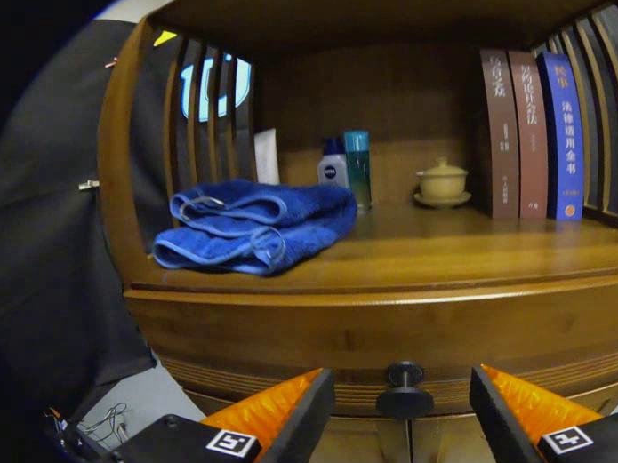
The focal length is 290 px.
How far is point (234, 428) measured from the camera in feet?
0.264

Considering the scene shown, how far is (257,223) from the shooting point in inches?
9.93

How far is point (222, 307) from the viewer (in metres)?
0.195

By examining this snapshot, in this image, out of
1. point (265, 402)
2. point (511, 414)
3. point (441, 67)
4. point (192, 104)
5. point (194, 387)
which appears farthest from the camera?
point (441, 67)

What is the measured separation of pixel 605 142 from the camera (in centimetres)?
18.5

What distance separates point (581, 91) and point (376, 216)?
35.0 cm

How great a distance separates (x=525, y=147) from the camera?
0.853ft

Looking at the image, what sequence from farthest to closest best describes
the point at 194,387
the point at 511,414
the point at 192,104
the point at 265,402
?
the point at 192,104, the point at 194,387, the point at 265,402, the point at 511,414

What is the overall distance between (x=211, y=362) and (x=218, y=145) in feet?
1.095

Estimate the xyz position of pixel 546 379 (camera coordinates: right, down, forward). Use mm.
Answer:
(168, 129, 134)

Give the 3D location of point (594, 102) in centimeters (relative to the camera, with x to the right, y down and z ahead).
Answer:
(31.0, -20.0, 18.4)

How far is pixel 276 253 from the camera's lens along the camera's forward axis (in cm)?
20.9

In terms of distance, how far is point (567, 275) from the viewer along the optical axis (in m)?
0.127

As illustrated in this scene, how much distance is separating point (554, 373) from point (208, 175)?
468mm

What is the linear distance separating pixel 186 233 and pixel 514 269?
28.0 centimetres

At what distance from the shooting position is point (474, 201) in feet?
1.301

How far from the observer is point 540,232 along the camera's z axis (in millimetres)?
219

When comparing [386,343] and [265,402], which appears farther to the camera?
[386,343]

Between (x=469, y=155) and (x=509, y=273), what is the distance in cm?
35.2

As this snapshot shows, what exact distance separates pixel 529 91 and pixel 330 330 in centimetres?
36.4

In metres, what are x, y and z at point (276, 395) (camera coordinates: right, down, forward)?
(-0.021, 0.081, 0.110)

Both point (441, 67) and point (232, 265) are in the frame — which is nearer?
point (232, 265)

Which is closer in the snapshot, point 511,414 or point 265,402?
point 511,414
